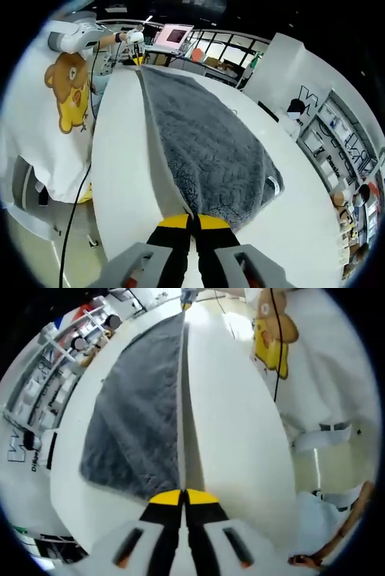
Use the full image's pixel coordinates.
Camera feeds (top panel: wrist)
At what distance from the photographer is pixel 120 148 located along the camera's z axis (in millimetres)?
184

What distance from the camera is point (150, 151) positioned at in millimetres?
204

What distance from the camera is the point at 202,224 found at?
0.284 ft

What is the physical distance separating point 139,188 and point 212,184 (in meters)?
0.100

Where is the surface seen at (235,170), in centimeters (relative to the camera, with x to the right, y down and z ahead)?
(7.1, 2.9, 20.9)

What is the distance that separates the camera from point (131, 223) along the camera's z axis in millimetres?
118

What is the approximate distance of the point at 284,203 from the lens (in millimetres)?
240

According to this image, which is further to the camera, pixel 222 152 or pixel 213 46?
pixel 213 46

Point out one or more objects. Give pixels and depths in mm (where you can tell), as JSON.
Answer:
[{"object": "grey fluffy towel", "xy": [205, 156], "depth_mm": 207}, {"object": "plain white worktop", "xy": [120, 180], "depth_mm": 149}, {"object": "white shirt", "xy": [36, 108]}]

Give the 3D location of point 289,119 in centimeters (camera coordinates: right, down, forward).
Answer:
(125.1, -45.5, 125.4)

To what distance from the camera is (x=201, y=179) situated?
0.565 ft

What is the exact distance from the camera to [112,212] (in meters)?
0.115

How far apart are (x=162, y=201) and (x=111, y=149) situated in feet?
0.380

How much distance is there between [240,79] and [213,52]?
281.4cm

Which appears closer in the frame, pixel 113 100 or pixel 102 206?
pixel 102 206

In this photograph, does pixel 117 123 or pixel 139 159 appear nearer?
pixel 139 159

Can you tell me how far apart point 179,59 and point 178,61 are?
0.159 ft

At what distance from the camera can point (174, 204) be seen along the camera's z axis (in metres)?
0.156
